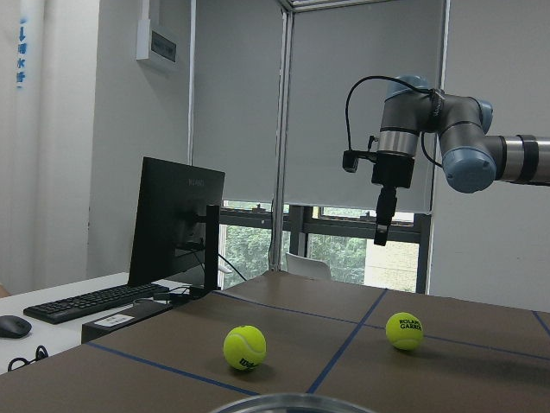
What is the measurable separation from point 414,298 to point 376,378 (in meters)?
0.57

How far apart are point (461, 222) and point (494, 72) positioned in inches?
33.35

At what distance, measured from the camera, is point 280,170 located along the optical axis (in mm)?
1378

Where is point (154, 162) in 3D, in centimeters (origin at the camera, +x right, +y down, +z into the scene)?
(-29.3, -10.6, 97.2)

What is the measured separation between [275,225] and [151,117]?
155.0 cm

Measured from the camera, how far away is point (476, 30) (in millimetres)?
2232

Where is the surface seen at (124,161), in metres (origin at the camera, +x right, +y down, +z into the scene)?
(-0.887, -0.268, 2.369)

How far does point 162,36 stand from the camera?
2539 millimetres

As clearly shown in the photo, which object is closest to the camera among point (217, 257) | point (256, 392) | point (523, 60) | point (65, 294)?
point (256, 392)

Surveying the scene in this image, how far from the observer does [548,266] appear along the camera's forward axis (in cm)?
211.8

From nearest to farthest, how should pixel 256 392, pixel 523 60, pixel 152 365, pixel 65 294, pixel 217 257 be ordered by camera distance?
pixel 256 392, pixel 152 365, pixel 217 257, pixel 65 294, pixel 523 60

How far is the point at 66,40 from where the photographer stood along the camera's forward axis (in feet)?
7.18

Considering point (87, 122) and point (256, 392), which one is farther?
point (87, 122)

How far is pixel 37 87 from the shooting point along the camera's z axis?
218.9cm

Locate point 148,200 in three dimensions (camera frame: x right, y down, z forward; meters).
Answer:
(-0.305, -0.016, 0.964)

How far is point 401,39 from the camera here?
95.45 inches

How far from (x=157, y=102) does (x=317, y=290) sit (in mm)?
1919

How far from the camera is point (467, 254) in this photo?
225.8 centimetres

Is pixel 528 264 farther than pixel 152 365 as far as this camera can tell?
Yes

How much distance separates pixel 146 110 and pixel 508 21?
2.14 m

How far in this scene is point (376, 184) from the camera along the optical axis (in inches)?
30.06

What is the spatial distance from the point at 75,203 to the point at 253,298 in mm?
1561
